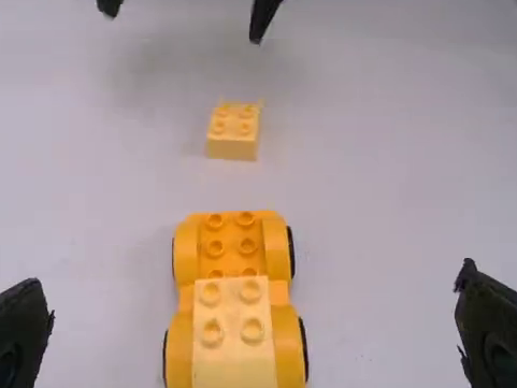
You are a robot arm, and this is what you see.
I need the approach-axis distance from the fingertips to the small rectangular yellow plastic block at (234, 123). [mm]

187mm

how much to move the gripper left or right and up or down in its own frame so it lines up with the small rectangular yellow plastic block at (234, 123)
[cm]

Left: 1.1cm, down: 3.6cm

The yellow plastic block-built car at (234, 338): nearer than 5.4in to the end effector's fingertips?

Yep

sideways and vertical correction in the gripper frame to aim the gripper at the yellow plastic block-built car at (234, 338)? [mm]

Left: 7mm, down: 68mm

